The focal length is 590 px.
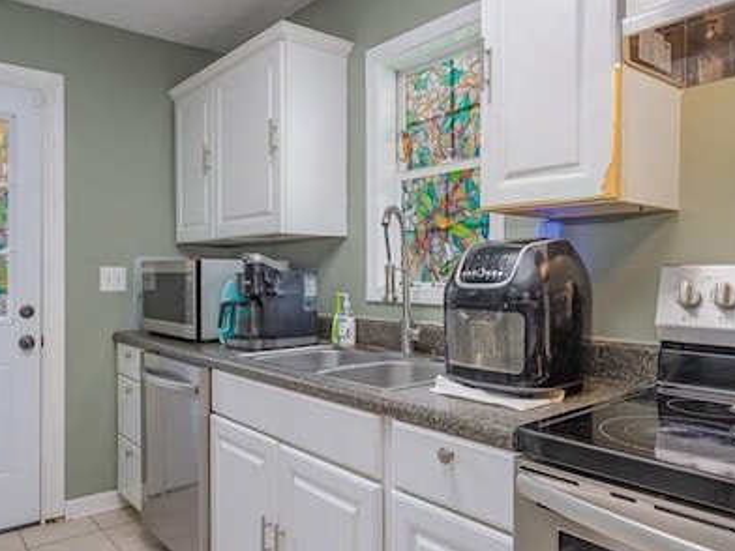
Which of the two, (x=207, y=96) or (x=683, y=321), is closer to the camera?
(x=683, y=321)

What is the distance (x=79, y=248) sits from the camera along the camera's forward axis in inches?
110

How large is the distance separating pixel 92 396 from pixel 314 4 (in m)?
2.11

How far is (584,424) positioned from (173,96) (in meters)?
2.62

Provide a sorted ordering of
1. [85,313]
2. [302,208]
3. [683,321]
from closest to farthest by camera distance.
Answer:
1. [683,321]
2. [302,208]
3. [85,313]

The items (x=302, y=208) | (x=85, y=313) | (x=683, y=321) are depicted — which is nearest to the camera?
(x=683, y=321)

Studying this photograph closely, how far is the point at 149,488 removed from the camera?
95.4 inches

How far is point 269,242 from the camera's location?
9.36ft

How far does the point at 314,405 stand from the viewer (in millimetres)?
1575

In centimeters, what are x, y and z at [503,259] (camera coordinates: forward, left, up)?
(137, -31, 4)

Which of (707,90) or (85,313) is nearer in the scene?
(707,90)

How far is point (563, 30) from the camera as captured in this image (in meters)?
1.37

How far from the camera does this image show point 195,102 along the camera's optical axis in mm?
2810

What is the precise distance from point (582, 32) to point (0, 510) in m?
2.93

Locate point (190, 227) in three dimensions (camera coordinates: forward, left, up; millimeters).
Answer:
(2936, 894, 243)

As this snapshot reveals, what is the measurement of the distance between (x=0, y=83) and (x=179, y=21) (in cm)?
85

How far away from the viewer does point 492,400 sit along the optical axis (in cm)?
132

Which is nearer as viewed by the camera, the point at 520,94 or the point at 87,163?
the point at 520,94

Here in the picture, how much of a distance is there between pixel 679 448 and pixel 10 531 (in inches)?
110

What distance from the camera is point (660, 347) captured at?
57.2 inches

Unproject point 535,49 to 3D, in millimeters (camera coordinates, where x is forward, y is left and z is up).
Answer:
(1427, -406, 550)

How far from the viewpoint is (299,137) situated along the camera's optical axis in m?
2.31

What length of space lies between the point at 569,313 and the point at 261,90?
1.56 m
